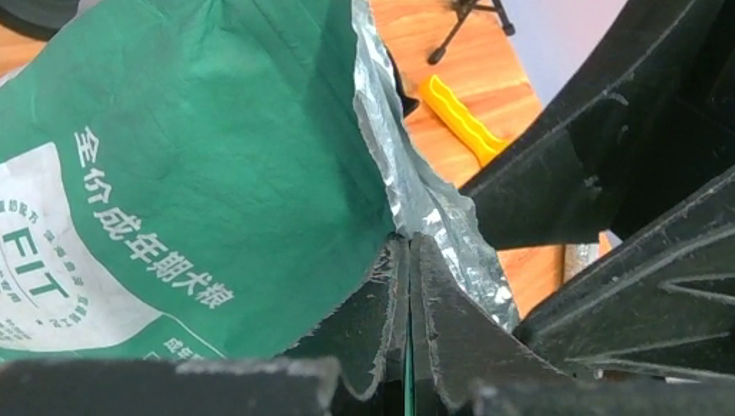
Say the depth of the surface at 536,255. 27.9 inches
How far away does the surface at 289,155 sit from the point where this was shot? 5.2 inches
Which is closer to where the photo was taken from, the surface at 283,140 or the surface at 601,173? the surface at 283,140
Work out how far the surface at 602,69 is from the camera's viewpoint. 6.3 inches
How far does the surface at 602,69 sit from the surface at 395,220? 3.0 inches
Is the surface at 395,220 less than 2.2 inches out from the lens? no
